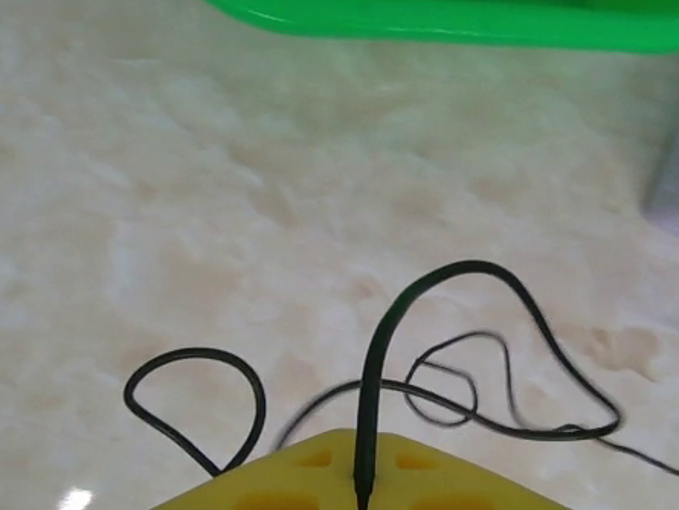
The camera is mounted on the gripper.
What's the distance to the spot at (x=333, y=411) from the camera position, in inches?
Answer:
12.2 in
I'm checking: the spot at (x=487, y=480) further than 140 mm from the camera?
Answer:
no
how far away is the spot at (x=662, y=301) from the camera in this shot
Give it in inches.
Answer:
12.8 in
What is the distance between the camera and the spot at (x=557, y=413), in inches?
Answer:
12.5 in
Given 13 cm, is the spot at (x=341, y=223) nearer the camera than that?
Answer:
no
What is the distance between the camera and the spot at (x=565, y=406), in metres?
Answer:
0.318 m
